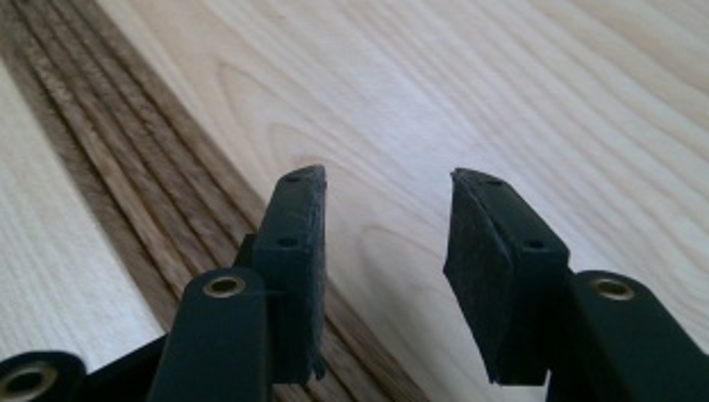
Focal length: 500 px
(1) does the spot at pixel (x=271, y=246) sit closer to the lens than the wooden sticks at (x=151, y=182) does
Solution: yes
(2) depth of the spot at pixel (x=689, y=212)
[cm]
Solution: 13.9 cm
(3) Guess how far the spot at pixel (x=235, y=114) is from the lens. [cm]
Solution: 15.6 cm
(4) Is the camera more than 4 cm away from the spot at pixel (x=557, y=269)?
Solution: yes
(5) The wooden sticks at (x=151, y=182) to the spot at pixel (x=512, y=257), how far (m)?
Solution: 0.110 m
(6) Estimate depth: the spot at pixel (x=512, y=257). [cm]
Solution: 7.3 cm
